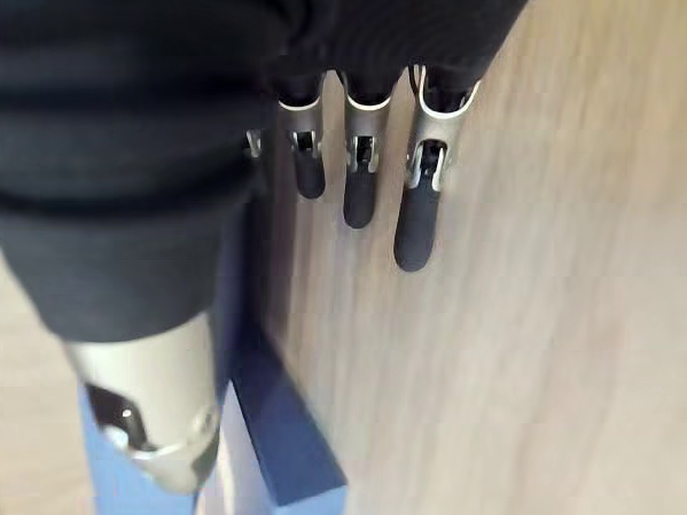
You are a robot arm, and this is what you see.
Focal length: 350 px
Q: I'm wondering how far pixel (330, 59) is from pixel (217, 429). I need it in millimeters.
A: 91 mm.
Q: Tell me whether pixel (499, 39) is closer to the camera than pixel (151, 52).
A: No.
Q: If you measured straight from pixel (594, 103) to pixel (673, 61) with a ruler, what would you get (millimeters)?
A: 15 mm.
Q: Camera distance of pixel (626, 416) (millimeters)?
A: 84 mm.
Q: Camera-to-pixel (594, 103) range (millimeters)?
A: 83 mm.
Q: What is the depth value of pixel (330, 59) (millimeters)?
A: 62 mm.
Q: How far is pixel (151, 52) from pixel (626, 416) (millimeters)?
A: 116 mm.
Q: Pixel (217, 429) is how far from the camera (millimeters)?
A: 89 mm.
